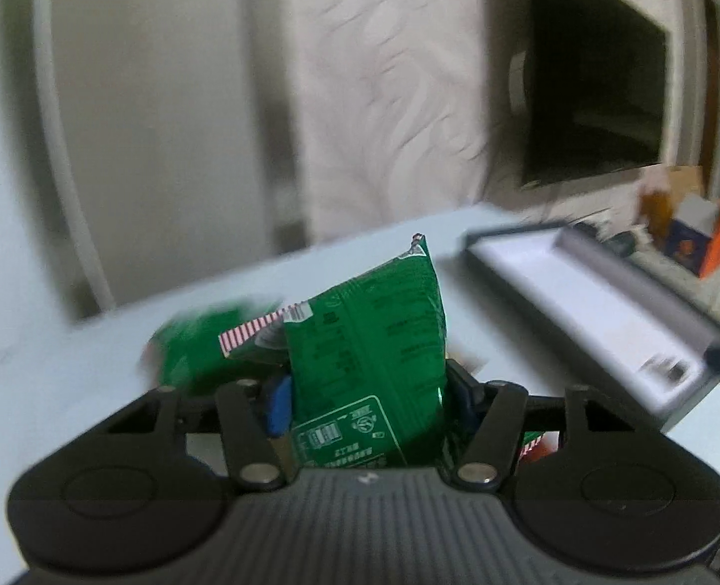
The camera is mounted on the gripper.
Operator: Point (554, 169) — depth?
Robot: It's about 72.3 centimeters away.
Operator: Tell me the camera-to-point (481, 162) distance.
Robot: It's 72.2 centimeters away.
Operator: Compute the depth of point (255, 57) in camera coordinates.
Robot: 40.1 centimeters.
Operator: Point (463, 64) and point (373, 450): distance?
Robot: Roughly 71.3 centimeters.
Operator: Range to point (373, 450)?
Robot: That's 11.2 centimeters.
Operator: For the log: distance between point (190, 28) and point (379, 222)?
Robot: About 46.6 centimeters, straight-line.
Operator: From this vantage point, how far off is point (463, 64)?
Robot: Maybe 59.5 centimeters.
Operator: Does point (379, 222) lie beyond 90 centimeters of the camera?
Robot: No.
